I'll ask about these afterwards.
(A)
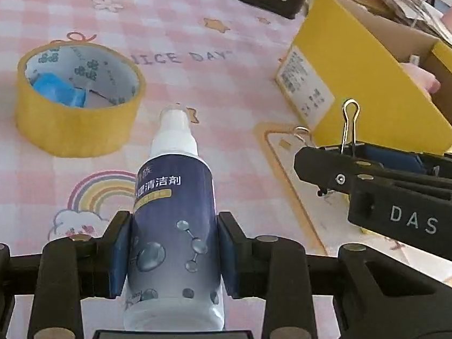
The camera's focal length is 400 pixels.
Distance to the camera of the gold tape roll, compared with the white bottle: farther.
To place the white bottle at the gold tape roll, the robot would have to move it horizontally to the left in the image.
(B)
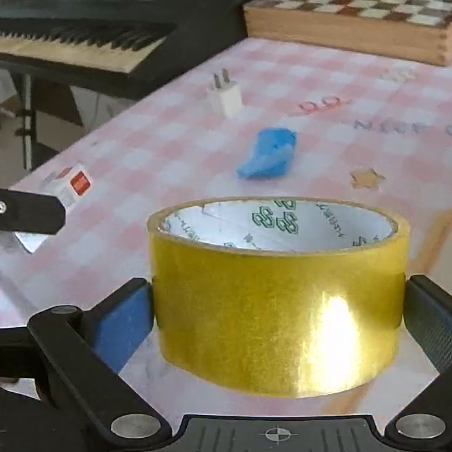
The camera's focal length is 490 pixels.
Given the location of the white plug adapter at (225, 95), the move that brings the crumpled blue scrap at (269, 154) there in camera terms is 1.8 in to the left, 2.4 in up and 3.5 in forward.
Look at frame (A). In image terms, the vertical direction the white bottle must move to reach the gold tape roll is up.
